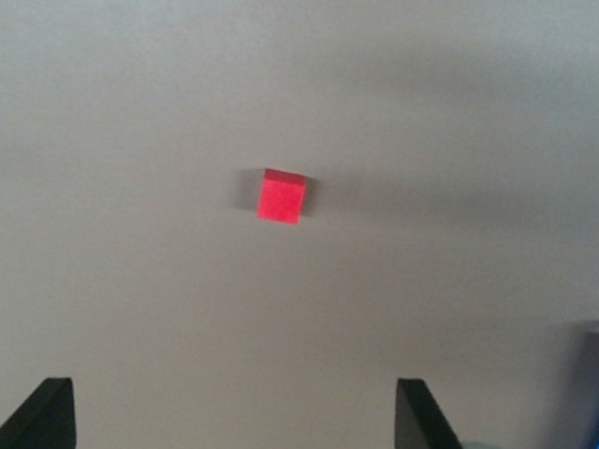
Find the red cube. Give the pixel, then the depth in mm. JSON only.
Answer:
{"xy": [281, 196], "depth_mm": 450}

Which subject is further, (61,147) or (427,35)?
(61,147)

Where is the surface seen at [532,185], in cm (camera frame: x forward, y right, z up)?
(47.8, 19.9, 3.4)

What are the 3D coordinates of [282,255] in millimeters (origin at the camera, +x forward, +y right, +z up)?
(501, -16, -28)

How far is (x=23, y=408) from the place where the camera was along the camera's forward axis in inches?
4.99

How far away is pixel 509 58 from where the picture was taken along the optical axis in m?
0.44

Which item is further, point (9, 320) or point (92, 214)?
point (9, 320)

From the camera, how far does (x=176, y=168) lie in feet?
1.55

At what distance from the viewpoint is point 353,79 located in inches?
17.69

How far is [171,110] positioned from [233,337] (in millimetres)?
222

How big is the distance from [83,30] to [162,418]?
1.255ft

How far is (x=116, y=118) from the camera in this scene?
45.8cm

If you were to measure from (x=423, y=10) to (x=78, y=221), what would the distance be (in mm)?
348

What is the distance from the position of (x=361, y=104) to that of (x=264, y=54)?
91 millimetres

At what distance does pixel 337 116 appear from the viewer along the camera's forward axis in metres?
0.46

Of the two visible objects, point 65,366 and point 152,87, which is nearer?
point 152,87

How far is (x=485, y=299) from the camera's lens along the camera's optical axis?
51.4 cm

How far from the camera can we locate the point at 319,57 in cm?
44.4
